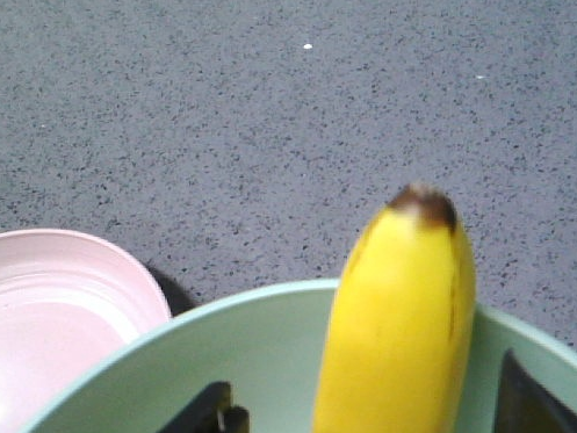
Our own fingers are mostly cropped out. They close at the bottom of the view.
From the end effector fingertips to the bowl seen at (258, 339) it is 0.071 m.
